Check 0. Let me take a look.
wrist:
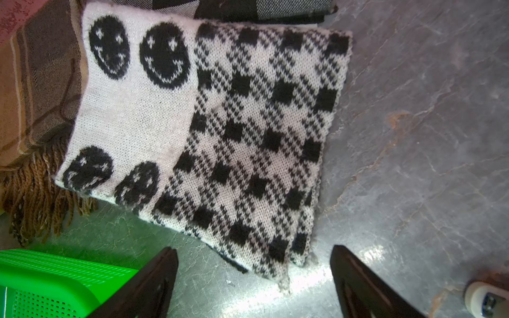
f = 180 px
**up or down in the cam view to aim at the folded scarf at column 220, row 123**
Up

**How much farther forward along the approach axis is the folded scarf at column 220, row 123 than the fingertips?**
Around 113 millimetres

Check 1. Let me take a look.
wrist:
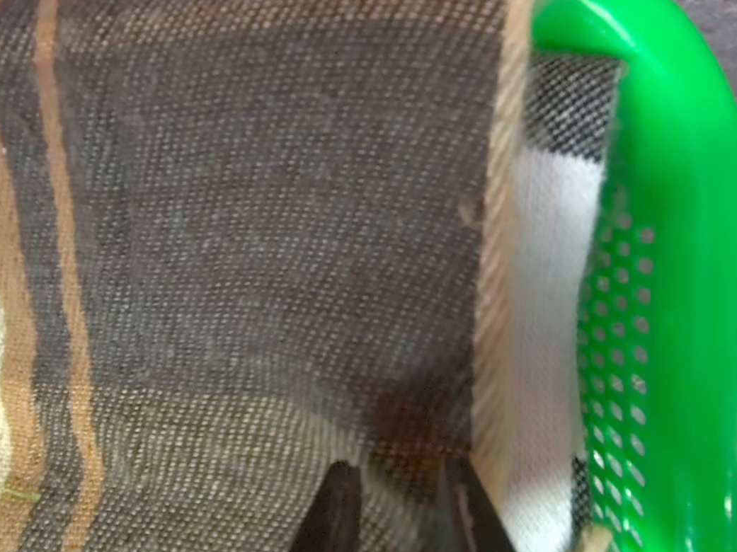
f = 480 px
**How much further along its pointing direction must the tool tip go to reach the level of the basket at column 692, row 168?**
Around 44 millimetres

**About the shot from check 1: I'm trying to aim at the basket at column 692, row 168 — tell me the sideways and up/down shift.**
70 millimetres to the right, 48 millimetres up

